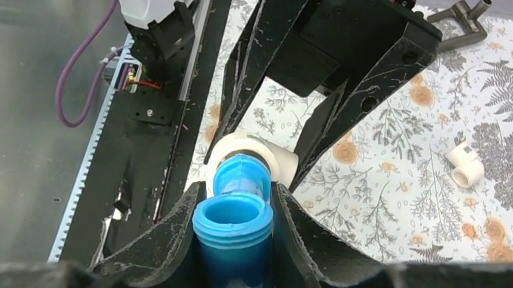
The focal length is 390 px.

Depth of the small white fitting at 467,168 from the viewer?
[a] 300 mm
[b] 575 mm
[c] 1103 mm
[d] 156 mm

[b] 575 mm

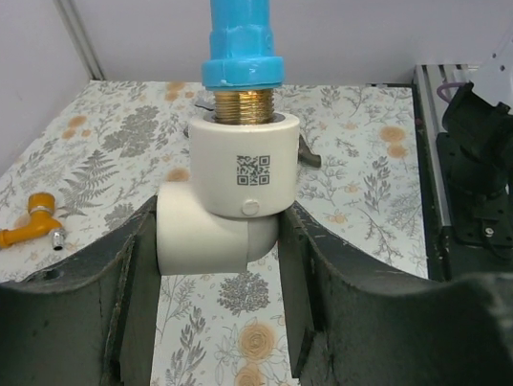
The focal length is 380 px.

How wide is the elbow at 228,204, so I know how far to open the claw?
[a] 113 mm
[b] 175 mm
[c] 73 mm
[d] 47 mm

[d] 47 mm

